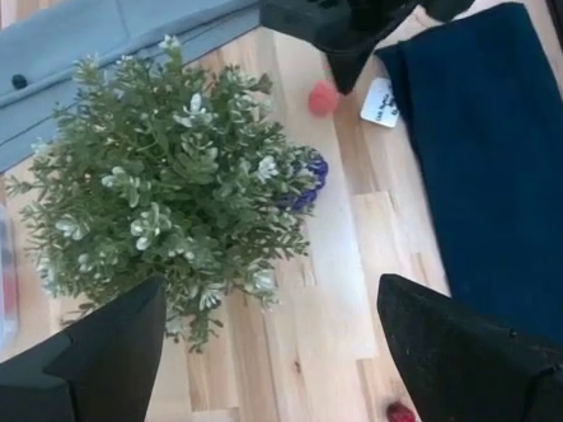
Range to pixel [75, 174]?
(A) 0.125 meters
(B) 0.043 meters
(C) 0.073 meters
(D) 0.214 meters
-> (D)
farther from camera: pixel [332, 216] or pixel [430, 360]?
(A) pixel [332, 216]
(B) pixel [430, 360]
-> (A)
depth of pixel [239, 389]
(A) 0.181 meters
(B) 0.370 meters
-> (B)
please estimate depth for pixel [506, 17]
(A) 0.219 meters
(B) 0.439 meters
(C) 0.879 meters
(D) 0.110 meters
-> (B)
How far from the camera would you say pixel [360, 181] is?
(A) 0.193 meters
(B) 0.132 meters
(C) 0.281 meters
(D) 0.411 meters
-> (D)
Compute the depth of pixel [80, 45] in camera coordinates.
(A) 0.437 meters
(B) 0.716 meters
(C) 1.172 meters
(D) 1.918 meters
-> (A)
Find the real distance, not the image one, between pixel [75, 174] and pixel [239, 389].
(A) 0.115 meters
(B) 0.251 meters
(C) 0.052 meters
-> (B)
